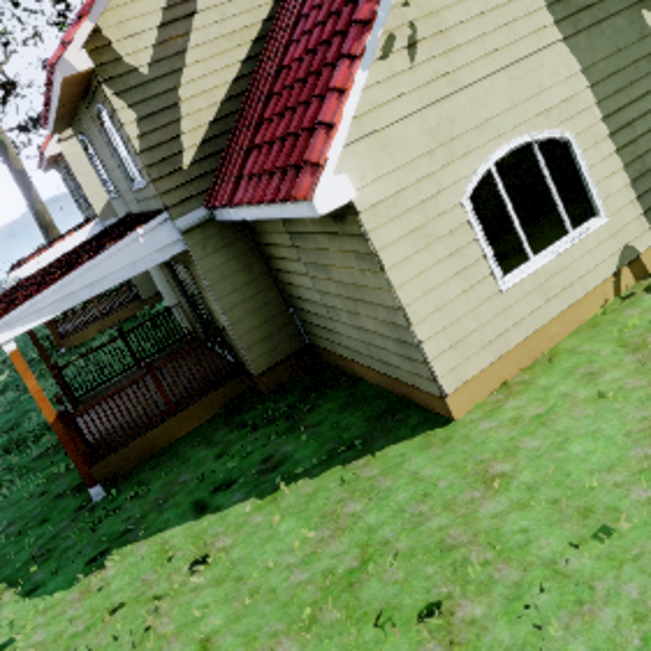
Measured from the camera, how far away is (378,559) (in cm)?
774

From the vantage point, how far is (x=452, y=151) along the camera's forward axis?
28.9 ft

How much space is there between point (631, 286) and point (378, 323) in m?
3.63

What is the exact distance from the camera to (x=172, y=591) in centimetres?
928

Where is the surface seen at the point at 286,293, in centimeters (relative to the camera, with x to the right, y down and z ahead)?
(-63, -65, 1348)

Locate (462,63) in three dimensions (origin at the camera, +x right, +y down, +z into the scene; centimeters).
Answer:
(168, -326, 872)

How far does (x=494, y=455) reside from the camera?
8.19 metres

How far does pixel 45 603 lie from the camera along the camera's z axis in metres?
10.7

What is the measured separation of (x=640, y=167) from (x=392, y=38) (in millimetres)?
4166

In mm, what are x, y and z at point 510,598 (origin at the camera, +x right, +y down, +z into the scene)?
(1527, 2144, 6284)

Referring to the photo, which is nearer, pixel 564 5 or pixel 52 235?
pixel 564 5

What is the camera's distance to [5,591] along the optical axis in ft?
38.4

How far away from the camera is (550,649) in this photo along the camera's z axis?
18.5 ft

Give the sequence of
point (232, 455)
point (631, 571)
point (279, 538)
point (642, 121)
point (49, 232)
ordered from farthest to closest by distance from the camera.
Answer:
1. point (49, 232)
2. point (232, 455)
3. point (642, 121)
4. point (279, 538)
5. point (631, 571)

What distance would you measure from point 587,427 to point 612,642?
8.78 ft

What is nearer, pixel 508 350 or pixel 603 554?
pixel 603 554

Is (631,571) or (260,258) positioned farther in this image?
(260,258)

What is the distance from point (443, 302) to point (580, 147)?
2932 millimetres

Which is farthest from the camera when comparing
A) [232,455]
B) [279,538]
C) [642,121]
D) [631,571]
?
[232,455]

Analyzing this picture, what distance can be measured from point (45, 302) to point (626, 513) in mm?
9285

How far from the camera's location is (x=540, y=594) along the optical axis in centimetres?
615

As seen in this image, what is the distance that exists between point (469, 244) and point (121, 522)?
6437mm

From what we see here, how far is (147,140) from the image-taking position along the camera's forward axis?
490 inches
